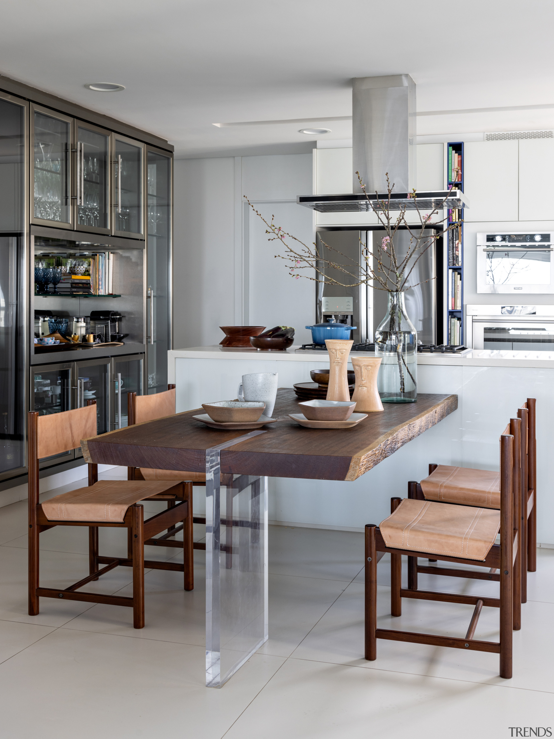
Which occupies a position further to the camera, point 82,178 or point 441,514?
point 82,178

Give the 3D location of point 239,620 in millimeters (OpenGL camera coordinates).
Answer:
(-112, -745, -2158)

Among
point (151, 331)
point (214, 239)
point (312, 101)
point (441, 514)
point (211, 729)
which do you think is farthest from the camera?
point (214, 239)

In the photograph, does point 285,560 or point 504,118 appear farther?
point 504,118

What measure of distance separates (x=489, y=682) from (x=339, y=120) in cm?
391

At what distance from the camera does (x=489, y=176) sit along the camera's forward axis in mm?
5297

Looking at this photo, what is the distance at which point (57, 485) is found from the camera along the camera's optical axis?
452cm

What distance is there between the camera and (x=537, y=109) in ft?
15.5

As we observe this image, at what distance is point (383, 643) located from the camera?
234cm

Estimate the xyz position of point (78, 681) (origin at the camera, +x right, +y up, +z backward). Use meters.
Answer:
(-0.56, -0.88, -2.07)

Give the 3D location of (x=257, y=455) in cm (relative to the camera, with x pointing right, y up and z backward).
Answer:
(-5, -23, -191)

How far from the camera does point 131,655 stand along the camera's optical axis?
2225 mm

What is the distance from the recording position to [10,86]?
4008 mm

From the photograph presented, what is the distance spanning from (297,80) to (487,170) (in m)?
1.86

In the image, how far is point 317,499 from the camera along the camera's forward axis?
142 inches

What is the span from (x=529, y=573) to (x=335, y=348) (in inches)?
50.0

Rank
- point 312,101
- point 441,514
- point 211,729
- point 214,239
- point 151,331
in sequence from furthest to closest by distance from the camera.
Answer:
point 214,239
point 151,331
point 312,101
point 441,514
point 211,729

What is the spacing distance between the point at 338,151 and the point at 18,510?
345cm

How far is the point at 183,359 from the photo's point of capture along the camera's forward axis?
3.73 metres

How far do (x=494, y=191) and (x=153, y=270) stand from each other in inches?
103

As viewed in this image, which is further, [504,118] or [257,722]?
[504,118]

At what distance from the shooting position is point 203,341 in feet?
21.7

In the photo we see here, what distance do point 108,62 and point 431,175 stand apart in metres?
2.56
